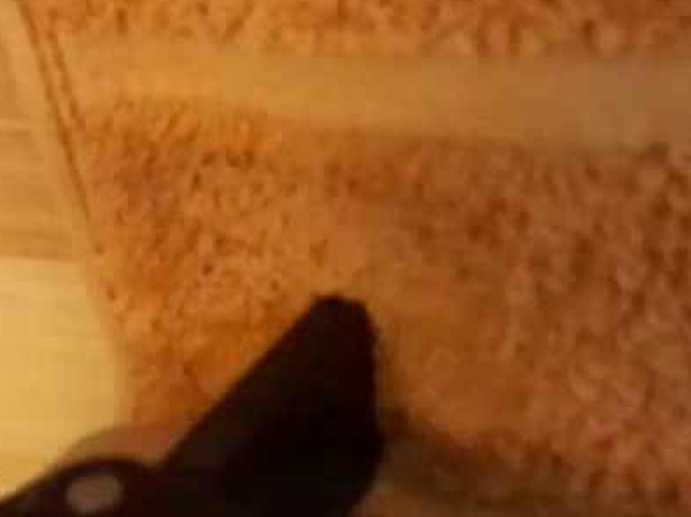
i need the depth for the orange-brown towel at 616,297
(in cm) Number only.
14.2

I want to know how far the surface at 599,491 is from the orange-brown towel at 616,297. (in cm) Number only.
2.5

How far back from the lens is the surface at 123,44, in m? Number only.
0.149

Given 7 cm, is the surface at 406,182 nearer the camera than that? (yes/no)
No.

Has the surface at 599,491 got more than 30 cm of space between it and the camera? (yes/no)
No.

